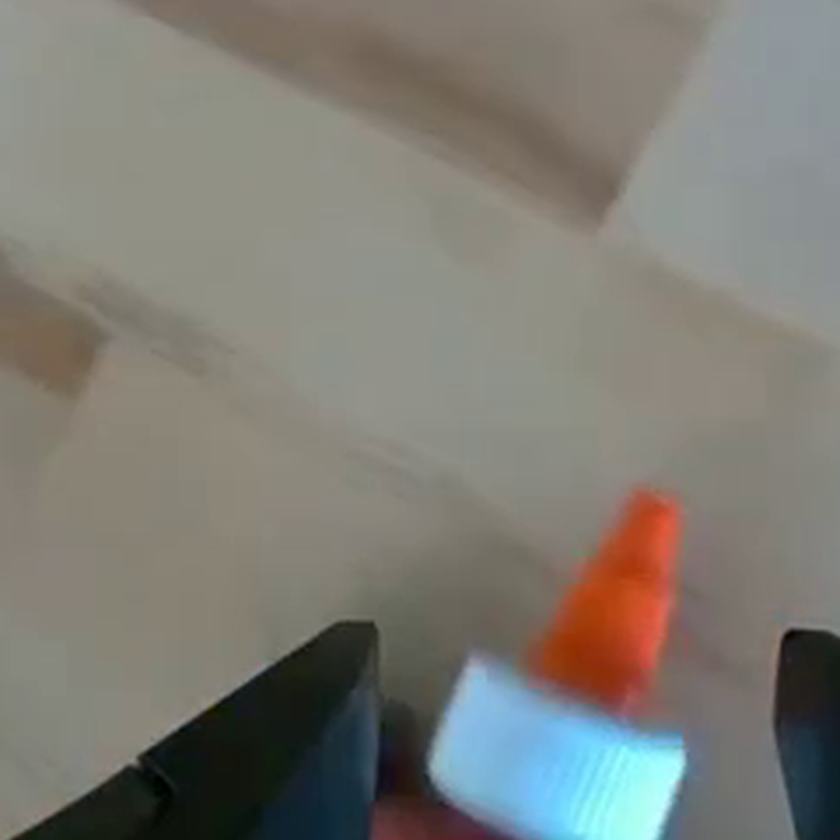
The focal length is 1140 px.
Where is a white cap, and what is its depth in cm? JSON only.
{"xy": [551, 771], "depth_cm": 11.7}
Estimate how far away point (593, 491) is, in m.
0.15
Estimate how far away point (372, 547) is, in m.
0.15
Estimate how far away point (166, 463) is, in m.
0.16
